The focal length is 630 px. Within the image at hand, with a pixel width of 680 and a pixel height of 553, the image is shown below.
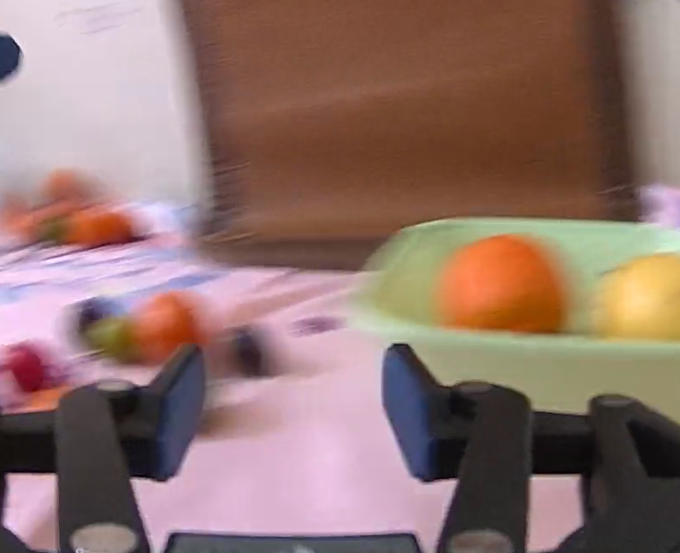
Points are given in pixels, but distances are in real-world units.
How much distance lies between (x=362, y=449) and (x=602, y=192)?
1.122 ft

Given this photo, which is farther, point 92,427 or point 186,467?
point 186,467

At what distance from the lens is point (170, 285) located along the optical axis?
452 millimetres

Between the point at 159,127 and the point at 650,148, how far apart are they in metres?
0.456

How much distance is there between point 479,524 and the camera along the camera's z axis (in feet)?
0.213

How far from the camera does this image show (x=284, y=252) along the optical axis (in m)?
0.505

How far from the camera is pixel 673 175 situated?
1.618 feet

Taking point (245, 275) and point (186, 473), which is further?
point (245, 275)

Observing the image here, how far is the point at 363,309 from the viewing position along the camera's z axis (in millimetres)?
257

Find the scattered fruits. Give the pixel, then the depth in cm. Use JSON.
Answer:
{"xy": [169, 327], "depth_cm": 31.1}

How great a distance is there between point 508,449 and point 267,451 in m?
0.184

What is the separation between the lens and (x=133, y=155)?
0.612 m

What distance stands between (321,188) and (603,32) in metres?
0.274

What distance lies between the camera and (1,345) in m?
0.342

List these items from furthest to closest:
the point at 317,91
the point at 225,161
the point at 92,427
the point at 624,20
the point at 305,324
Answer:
the point at 225,161 > the point at 317,91 > the point at 624,20 > the point at 305,324 > the point at 92,427

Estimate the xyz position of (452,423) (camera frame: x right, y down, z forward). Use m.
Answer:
(0.018, 0.023, 0.099)

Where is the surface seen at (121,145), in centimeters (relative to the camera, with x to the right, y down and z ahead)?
(-22.1, -13.1, 61.1)

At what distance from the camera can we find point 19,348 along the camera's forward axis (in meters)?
0.286

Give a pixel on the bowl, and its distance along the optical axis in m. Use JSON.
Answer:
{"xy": [563, 370], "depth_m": 0.222}
